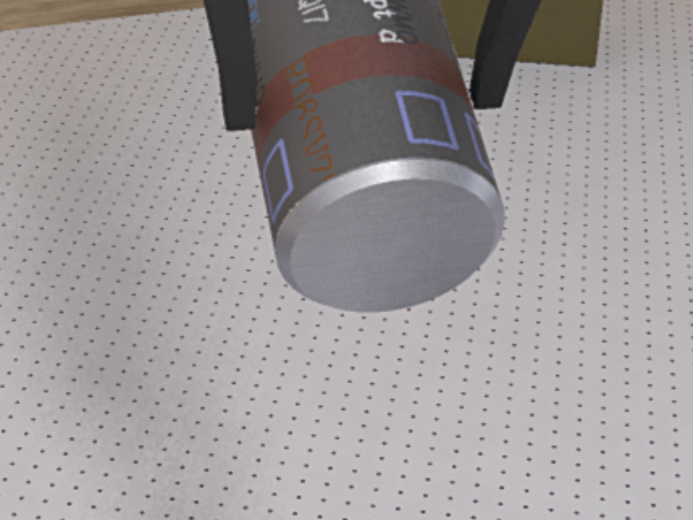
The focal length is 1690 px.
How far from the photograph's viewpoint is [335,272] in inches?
21.29

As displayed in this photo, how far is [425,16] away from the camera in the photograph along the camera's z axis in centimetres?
56.3

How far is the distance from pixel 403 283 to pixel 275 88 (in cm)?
7.6

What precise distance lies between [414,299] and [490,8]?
98 millimetres

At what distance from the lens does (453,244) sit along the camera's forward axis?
0.541 metres

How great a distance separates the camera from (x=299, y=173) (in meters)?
0.523

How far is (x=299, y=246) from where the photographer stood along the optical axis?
1.731 feet

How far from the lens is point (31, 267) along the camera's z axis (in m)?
2.214

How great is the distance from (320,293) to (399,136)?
0.063 metres

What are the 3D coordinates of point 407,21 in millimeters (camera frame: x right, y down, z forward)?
(20, -78, 554)

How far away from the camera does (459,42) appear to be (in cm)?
274.6

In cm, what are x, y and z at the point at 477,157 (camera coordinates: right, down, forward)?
(4.1, -3.2, 52.9)

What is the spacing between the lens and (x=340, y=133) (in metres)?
0.521
